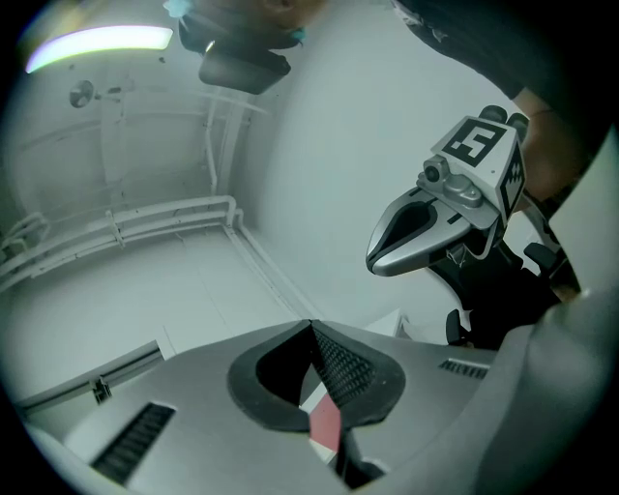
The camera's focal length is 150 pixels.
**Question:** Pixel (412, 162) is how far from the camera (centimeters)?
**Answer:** about 78.0 cm

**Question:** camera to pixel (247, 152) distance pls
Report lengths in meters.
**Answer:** about 1.697 m

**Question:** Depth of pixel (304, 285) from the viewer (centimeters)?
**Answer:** about 152.1 cm

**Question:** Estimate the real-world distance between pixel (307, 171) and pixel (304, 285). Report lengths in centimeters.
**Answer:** about 114.3 cm

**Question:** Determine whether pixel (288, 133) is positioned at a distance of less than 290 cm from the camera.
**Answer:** yes

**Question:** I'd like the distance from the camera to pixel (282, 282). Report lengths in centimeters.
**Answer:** about 150.1 cm

